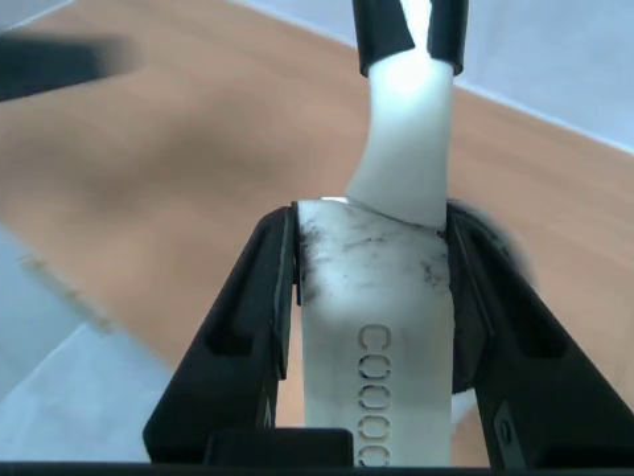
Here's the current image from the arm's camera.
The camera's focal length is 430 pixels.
Query: How far back from the lens is the spot at pixel (573, 206)? (in centimetres) Number only.
Result: 57.3
Query: Tell me which of the spot at pixel (608, 275) and the spot at pixel (36, 358) is more distant from the lens.
Result: spot at pixel (36, 358)
Query: How far from the camera would you say the spot at pixel (577, 175) is? (in centimetres) Number only.
Result: 60.7
